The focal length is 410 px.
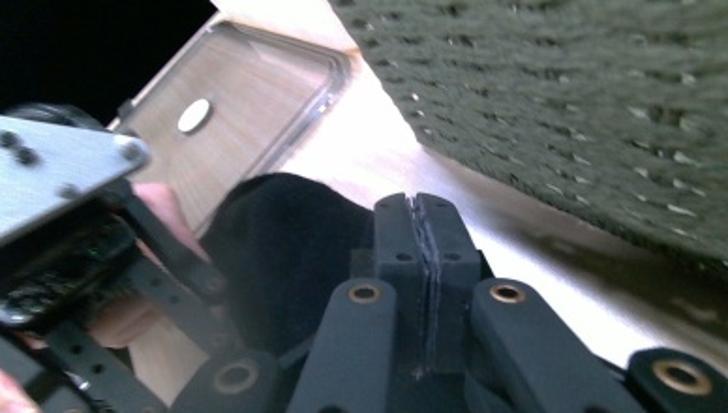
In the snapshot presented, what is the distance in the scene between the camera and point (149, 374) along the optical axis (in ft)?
0.76

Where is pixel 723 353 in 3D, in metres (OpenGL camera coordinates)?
(0.100, -0.041, -0.110)

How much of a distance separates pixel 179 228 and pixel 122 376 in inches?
2.37

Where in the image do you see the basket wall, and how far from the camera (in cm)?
(586, 70), 9.0 cm

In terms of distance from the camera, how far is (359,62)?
0.28m

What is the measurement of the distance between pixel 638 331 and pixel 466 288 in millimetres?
82

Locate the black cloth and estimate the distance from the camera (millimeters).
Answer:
(278, 231), 216 millimeters

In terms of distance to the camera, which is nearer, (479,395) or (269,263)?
(479,395)

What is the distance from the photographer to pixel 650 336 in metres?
0.12

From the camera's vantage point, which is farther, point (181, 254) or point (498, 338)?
point (181, 254)

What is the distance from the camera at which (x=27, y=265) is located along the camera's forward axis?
125 millimetres

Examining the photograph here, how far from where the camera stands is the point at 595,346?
0.13 m

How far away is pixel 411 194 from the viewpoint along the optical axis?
0.648 feet

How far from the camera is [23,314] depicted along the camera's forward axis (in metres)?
0.14

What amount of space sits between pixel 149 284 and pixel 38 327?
0.04 meters

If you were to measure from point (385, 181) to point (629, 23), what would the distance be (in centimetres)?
14.5

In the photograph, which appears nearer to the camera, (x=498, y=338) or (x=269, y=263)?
(x=498, y=338)

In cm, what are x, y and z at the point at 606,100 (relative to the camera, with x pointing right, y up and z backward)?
(5.7, 2.5, -9.3)

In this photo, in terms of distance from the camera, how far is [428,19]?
0.386ft
